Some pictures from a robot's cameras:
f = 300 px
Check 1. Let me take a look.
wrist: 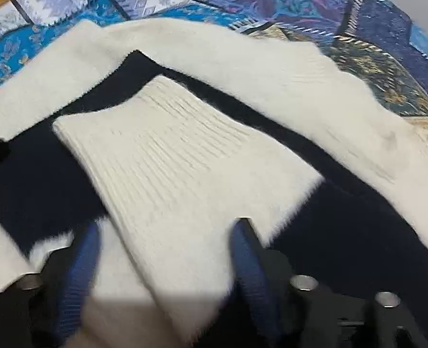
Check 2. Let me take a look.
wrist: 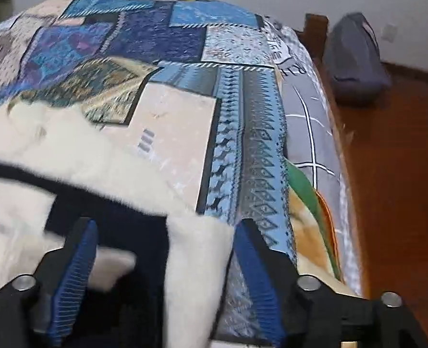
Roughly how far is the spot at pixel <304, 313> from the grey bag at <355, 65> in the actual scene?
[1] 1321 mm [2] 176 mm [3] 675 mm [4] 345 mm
[1]

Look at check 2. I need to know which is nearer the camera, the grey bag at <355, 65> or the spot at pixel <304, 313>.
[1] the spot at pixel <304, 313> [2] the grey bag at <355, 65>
[1]

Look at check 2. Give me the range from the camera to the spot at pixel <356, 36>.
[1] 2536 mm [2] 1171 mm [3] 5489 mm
[2]

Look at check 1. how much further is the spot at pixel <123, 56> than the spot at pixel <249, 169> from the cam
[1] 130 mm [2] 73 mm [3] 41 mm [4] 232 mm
[3]

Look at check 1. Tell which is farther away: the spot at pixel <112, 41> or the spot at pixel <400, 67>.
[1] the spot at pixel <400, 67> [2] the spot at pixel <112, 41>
[1]

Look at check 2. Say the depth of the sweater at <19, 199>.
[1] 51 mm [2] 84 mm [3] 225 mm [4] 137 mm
[3]

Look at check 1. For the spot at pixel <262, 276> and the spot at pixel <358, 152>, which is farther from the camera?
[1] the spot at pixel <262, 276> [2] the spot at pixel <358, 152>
[2]

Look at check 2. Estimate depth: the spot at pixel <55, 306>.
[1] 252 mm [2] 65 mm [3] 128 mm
[2]

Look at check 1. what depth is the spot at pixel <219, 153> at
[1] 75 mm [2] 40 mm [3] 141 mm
[3]

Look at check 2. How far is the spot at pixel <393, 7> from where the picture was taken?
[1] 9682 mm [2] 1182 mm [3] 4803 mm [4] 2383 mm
[2]

